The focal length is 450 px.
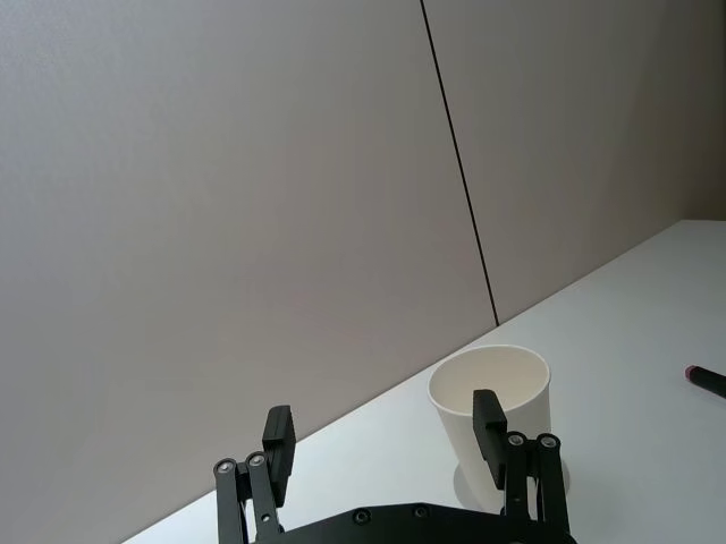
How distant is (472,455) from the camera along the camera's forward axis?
0.310 meters

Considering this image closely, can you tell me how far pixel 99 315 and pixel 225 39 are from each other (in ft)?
0.922

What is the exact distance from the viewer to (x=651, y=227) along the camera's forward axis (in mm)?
752

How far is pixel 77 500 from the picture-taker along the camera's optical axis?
1.345 ft

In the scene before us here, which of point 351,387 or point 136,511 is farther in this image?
point 351,387

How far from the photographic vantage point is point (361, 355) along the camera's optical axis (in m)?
0.532

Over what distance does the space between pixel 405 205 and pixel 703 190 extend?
628mm

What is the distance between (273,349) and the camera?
18.98 inches

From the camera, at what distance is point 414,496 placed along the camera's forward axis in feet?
1.271

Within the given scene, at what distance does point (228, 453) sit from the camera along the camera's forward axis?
47.2 centimetres

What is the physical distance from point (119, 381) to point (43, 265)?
12.3 centimetres

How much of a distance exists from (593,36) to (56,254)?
70.8cm

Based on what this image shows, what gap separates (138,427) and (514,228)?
1.669 feet

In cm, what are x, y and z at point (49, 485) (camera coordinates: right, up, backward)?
(-28.4, -19.8, -39.7)

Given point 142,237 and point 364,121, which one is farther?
point 364,121

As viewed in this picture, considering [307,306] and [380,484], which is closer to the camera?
[380,484]

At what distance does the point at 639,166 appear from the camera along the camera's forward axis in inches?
28.00

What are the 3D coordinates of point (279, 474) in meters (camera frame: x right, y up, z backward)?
(-0.031, -0.074, -0.158)

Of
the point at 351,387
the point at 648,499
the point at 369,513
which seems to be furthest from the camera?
the point at 351,387

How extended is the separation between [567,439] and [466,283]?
23.9 cm

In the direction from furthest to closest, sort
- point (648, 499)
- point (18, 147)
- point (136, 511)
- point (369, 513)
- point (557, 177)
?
point (557, 177) > point (136, 511) > point (18, 147) > point (648, 499) > point (369, 513)

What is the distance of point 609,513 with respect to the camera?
0.322 metres

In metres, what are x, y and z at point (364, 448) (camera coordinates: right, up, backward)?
(-0.001, -0.191, -0.464)
